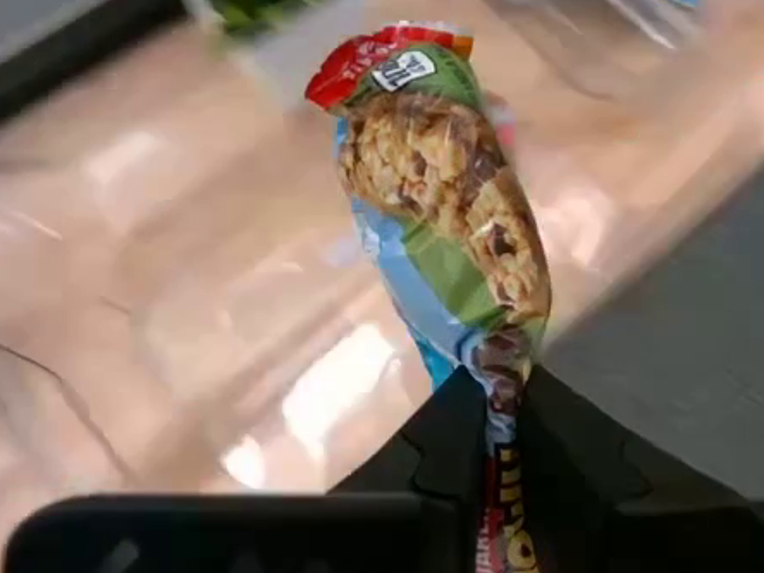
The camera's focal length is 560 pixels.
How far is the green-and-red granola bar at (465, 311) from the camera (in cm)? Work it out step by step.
Real span ≈ 2.7 cm
Opposite edges: (409, 330), (550, 283)
Span in the image = √((550 - 409)² + (330 - 283)²) = 149 px
Depth = focal length · real span / span in the image = 560 · 2.7 / 149 = 10.1 cm
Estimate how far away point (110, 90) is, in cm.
30.8
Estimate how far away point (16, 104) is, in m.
0.301
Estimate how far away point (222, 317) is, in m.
0.276
